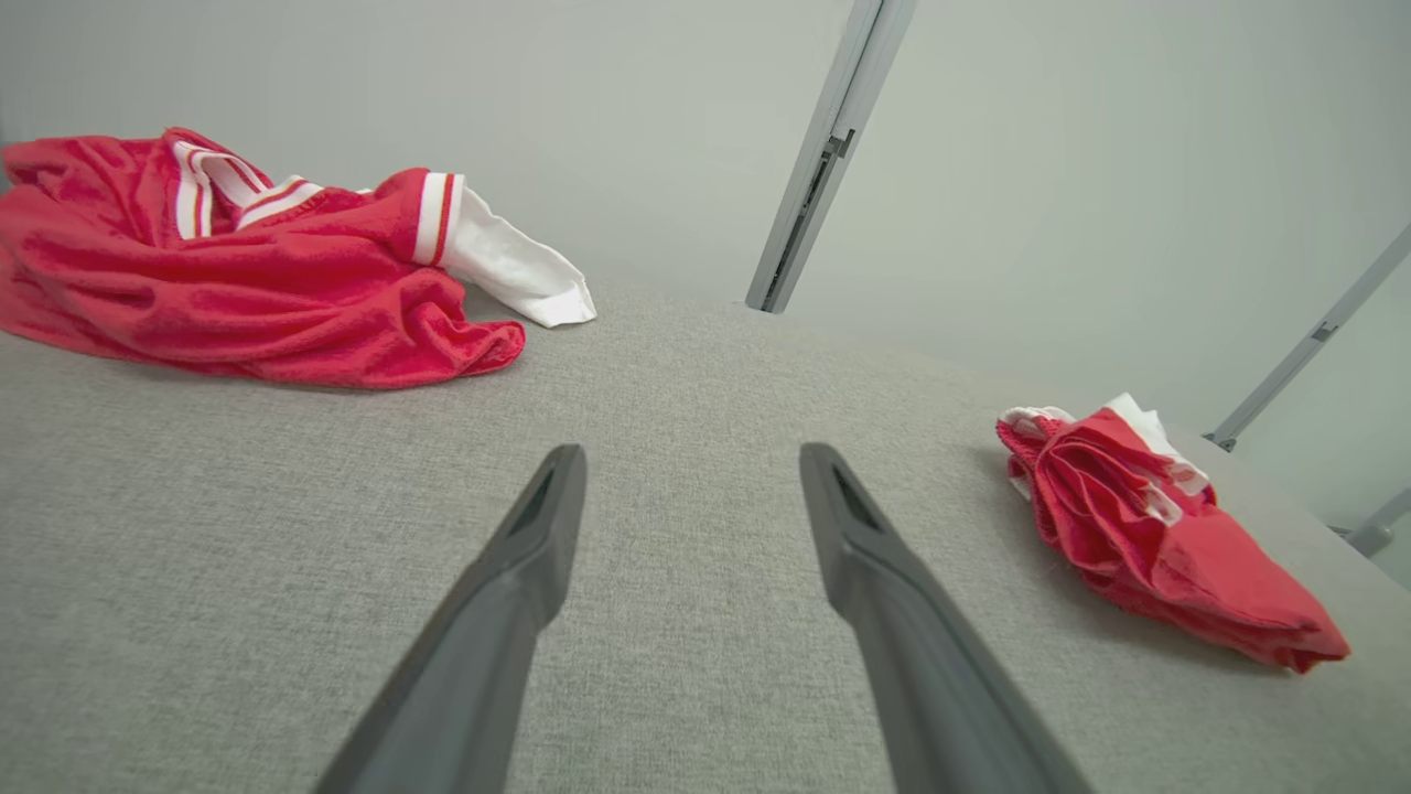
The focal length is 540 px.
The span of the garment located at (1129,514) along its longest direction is 16.5 cm.
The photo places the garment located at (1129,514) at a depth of 24.5 cm.
